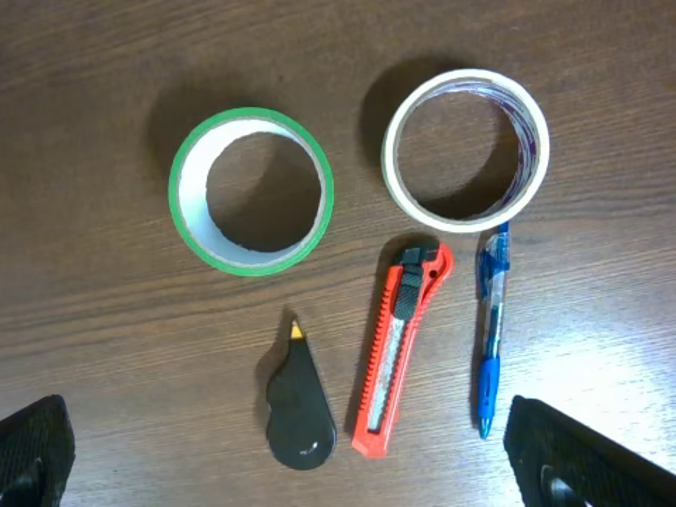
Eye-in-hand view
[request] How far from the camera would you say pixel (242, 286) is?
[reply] 298 mm
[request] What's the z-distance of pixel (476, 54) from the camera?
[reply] 280 mm
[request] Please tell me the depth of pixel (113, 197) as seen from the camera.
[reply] 290 mm
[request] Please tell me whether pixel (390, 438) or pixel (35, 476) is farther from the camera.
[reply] Pixel (390, 438)
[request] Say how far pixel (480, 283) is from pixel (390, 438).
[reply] 120 mm
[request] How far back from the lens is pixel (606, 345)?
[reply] 306 mm
